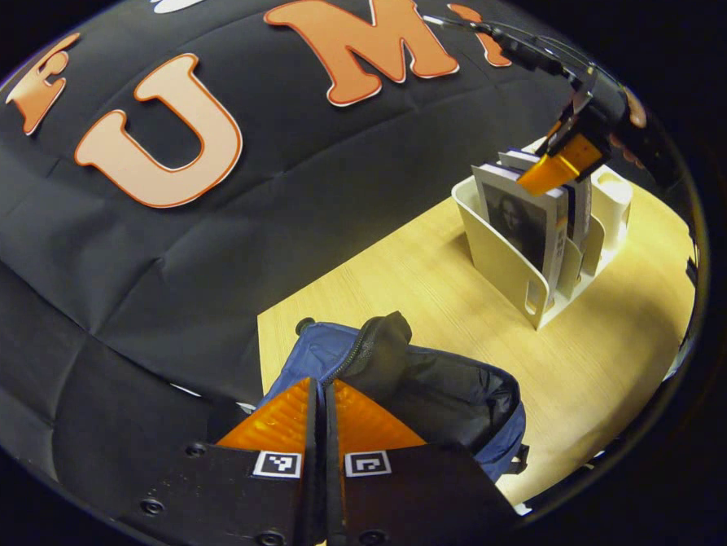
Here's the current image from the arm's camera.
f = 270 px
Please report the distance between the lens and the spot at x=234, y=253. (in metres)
0.551 m.
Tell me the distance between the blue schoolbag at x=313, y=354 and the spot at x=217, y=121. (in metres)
0.495 m.
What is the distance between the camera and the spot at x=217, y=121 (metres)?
0.326 m.
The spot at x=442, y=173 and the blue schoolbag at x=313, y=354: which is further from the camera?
The spot at x=442, y=173.
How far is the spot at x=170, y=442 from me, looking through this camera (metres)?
0.374 m.
